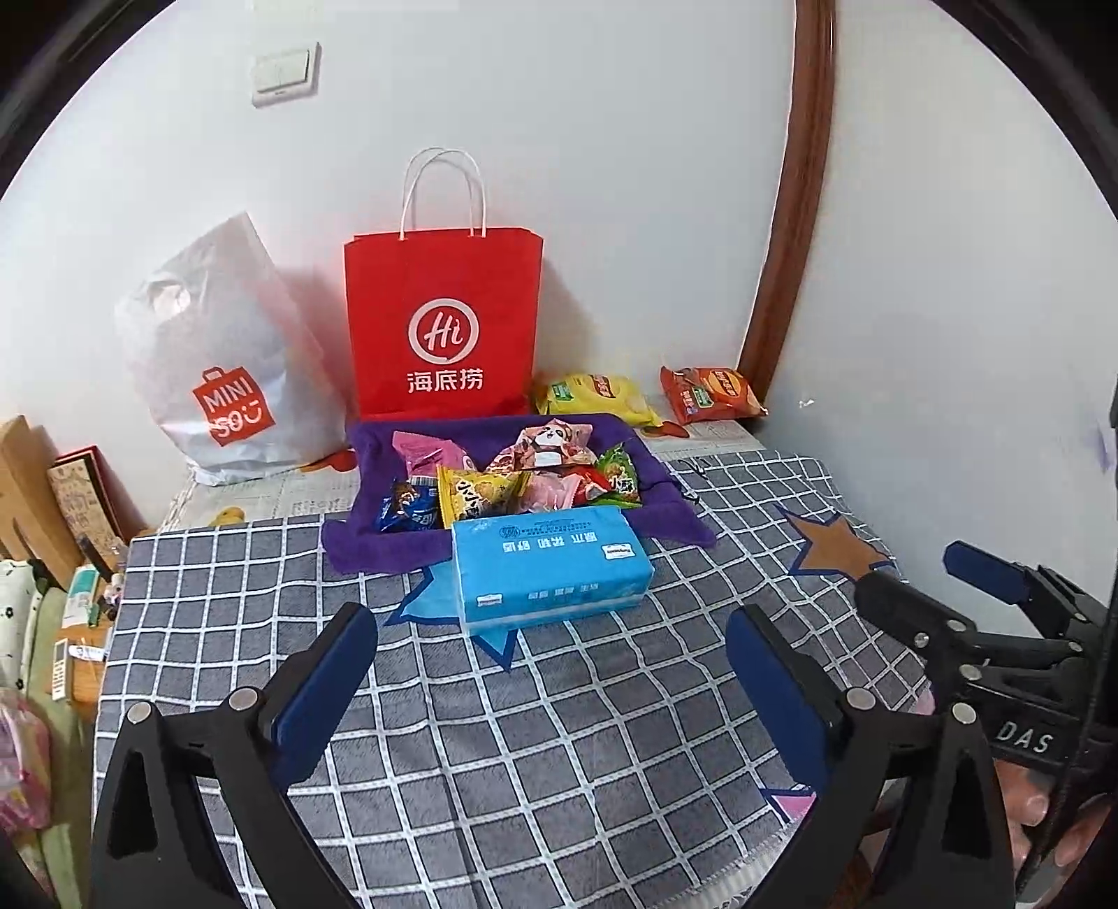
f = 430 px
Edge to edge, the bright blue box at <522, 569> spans 92 millimeters.
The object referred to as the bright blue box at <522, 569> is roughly 154 millimeters long.
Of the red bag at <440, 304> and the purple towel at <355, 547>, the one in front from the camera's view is the purple towel.
